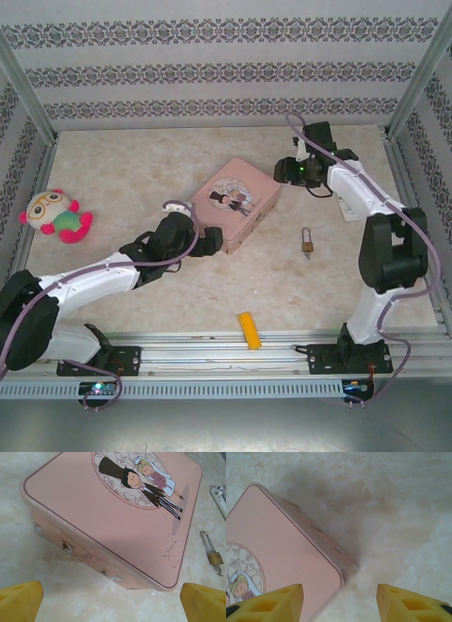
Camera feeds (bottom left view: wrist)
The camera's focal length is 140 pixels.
- How far does the camera sit from the tin near [105, 505]? Tell me briefly.
- Depth: 14.3 centimetres.
- Quick one: depth of the spot at [66, 521]? Tell me briefly.
- Somewhere near 12.2 centimetres.
- Tell me whether the padlock near [214, 555] is closer to the camera than the spot at [176, 503]. Yes or no?
- No
- So how far is the tin near [105, 505] from the key near [219, 570]? Answer in a sentence.
- I get 31.2 centimetres.
- what's the real distance the spot at [165, 503] to the padlock near [214, 555]
Tell me briefly.
- Best guess: 20.8 centimetres.
- Calculate the distance from the spot at [164, 567] to the spot at [28, 470]. Tell me briefly.
- Best guess: 24.1 centimetres.
- The key near [219, 570] is less than 20 centimetres from camera, true? Yes or no?
- No
- distance camera the spot at [165, 503]
Answer in a sentence.
- The camera is 17.9 centimetres from the spot at [165, 503].
